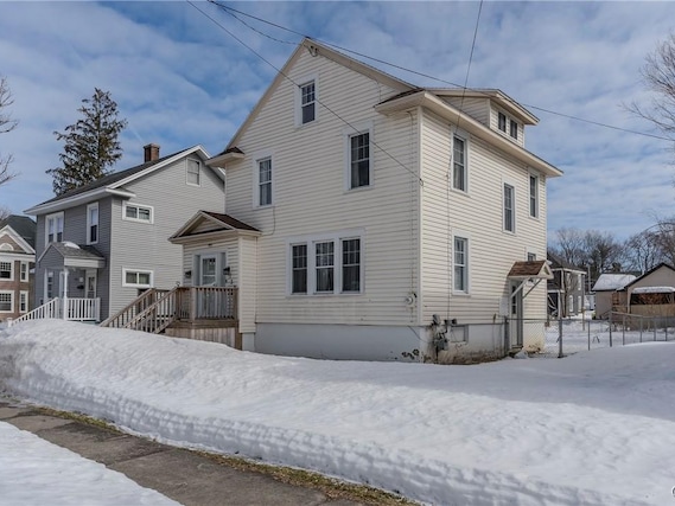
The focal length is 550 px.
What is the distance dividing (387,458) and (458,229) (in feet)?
34.1

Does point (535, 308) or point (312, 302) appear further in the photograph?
point (535, 308)

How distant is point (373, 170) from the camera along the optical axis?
1500cm

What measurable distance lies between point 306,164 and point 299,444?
11176mm

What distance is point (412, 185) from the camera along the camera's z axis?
46.4ft

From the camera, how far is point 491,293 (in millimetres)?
17063

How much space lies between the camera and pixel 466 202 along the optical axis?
16.0 m

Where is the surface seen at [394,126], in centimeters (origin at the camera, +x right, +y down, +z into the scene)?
(151, -337, 1470)

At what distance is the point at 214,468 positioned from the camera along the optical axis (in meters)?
6.51

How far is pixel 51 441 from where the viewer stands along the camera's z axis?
7756 mm

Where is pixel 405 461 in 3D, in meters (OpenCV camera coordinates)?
(0.71, 2.19, 5.82)

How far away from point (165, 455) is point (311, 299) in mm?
9197

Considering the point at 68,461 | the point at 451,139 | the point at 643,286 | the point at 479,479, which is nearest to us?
the point at 479,479

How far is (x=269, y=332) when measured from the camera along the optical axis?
56.3 feet

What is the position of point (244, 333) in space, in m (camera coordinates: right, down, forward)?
(-2.87, 2.50, 17.20)

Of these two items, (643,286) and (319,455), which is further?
(643,286)

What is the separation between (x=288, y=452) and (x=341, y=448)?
2.31ft

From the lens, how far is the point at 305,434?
6810mm

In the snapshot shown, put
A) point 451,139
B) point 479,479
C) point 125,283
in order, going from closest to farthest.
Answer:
point 479,479 → point 451,139 → point 125,283

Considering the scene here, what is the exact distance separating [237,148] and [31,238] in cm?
3255

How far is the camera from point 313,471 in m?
6.33

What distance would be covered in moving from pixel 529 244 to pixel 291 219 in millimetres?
8718
